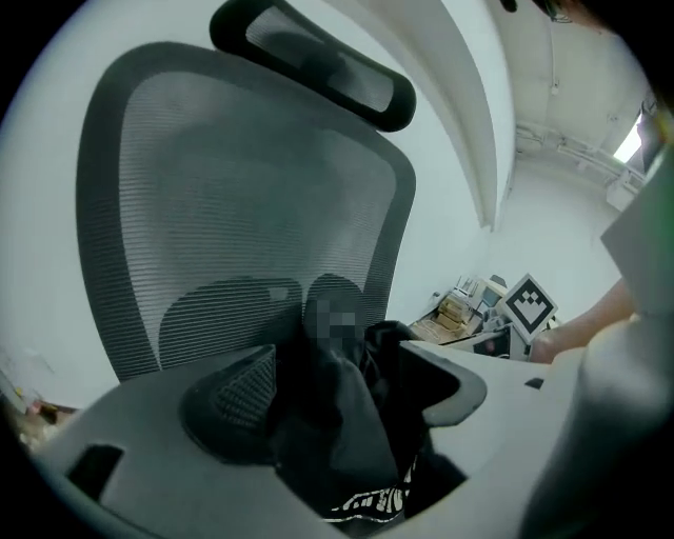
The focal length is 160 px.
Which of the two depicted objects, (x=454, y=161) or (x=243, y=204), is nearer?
(x=243, y=204)

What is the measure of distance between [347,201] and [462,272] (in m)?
2.30

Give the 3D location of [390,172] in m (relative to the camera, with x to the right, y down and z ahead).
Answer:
(0.107, -0.199, 0.288)

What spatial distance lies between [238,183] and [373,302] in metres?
0.30

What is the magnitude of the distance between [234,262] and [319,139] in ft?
0.64

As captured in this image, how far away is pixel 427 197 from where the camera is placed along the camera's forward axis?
53.7cm

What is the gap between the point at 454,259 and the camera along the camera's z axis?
1220mm

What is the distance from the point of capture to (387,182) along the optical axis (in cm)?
29.1

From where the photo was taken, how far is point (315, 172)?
19.7 centimetres

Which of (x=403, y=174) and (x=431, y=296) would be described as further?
(x=431, y=296)

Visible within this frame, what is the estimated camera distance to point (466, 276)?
6.631 ft

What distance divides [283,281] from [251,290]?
0.113 feet

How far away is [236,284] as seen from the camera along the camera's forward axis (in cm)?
13.8

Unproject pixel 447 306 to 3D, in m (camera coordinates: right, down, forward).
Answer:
(1.293, 0.451, 1.643)

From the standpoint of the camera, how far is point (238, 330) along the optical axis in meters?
0.14

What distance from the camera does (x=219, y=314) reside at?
13.1 cm

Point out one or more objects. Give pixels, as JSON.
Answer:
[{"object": "bag", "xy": [337, 422]}]

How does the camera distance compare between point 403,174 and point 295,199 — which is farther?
point 403,174
